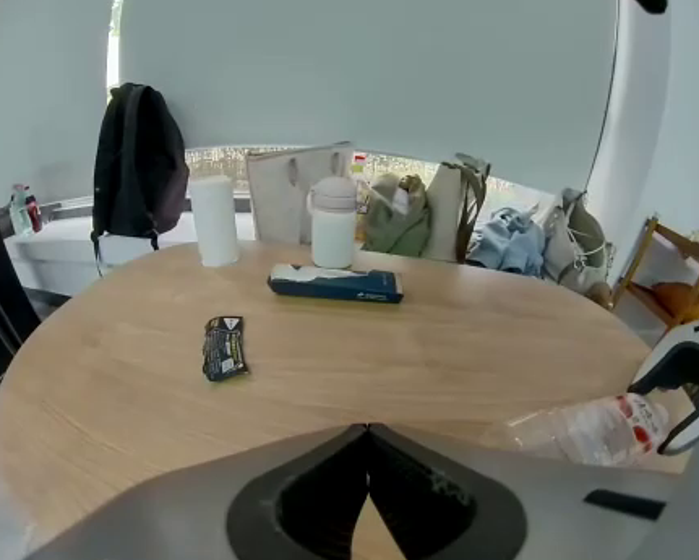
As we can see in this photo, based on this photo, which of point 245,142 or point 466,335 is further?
point 245,142

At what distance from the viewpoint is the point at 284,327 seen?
0.257 meters

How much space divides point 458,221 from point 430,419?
49.7 centimetres

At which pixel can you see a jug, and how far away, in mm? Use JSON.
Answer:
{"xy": [333, 223], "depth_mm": 349}

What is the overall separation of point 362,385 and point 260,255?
0.299 meters

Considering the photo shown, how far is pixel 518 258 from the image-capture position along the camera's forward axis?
51.9cm

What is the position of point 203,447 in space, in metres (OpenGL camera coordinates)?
(-0.105, -0.114, -0.135)

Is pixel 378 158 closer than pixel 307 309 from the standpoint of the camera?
No

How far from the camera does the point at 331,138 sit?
0.676m

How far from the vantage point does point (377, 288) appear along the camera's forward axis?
302 millimetres

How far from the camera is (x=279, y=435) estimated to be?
151mm

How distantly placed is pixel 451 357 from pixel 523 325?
0.151m

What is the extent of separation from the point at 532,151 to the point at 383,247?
23.57 inches

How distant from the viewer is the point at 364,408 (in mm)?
178

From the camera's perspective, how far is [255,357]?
0.704 feet

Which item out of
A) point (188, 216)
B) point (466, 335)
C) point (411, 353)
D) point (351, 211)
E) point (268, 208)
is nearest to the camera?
point (411, 353)

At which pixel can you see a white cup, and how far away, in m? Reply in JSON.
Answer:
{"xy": [216, 219], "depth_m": 0.344}

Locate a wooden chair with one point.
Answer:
(686,299)

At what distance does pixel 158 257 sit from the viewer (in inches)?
15.34

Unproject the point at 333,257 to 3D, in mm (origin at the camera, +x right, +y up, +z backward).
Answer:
(-25, 35, -373)
